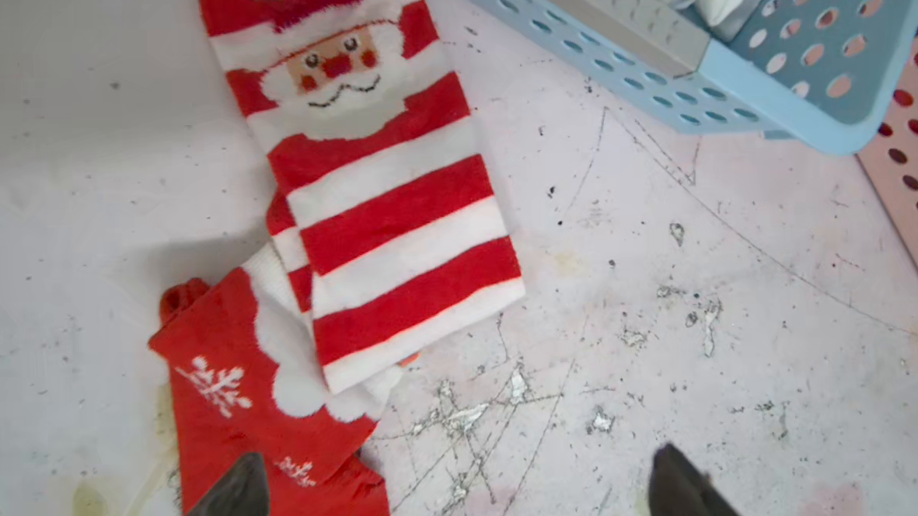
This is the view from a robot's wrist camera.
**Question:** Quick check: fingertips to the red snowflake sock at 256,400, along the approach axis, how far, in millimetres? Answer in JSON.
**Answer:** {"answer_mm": 66}

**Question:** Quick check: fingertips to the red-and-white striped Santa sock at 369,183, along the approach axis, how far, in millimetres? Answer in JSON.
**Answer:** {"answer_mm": 103}

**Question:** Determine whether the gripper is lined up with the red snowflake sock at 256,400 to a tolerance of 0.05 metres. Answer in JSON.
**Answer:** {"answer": false}

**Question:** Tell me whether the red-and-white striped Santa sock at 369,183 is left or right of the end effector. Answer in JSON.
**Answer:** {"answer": "left"}

